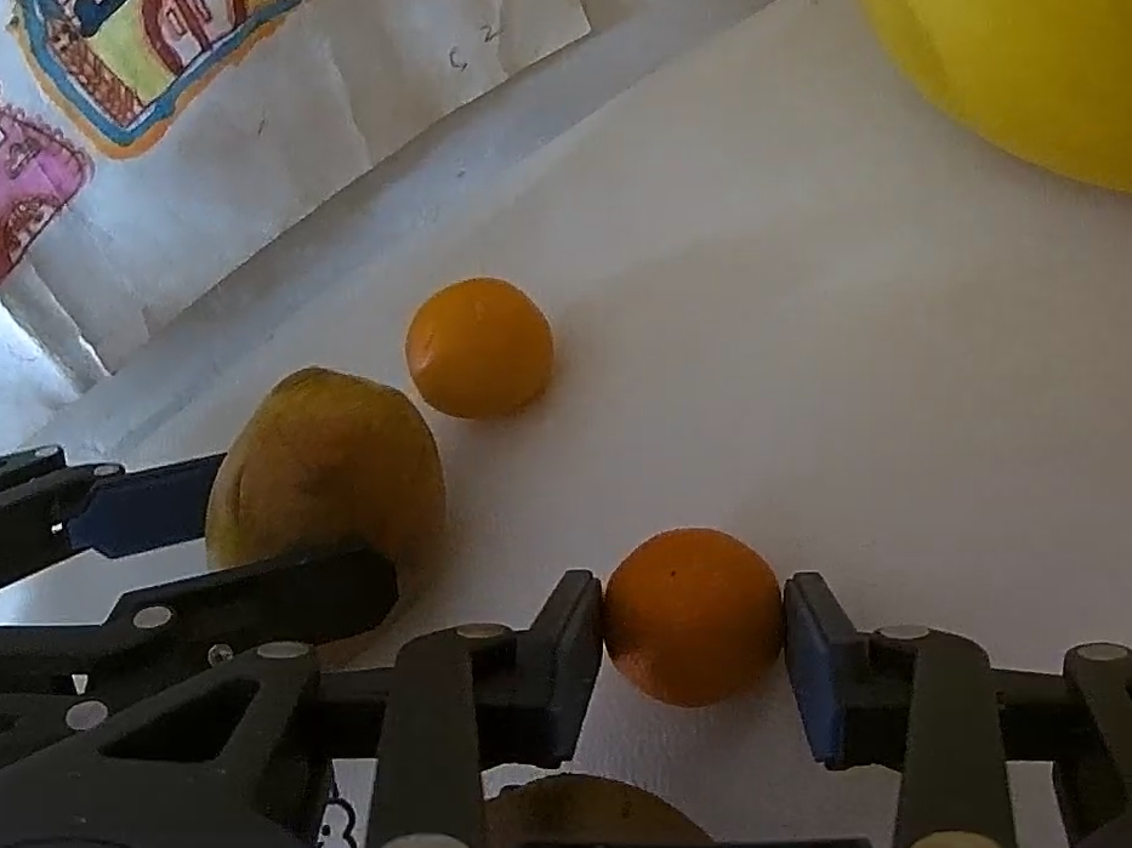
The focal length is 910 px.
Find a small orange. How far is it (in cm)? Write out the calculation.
Location: (692, 612)
Opposite edges: (693, 528), (693, 706)
Size in pixels = 706 - 528 = 178 px
Physical size ≈ 2.9 cm
Distance = focal length * physical size / size in pixels = 910 * 2.9 / 178 = 14.8 cm
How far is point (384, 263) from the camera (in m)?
0.263
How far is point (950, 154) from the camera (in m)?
0.223
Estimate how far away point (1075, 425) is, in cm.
17.4
